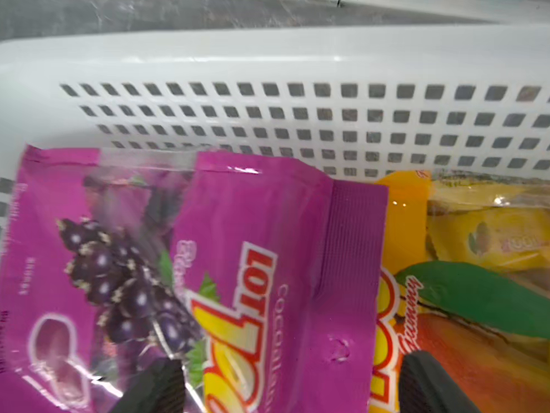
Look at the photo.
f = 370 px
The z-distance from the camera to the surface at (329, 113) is 0.175 meters.
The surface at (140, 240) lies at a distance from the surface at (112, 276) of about 0.020 meters.
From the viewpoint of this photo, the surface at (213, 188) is 0.158 meters away.
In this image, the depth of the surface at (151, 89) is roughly 0.176 meters.
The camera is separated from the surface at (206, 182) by 0.159 meters.
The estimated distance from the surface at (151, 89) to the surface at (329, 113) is 0.086 meters.
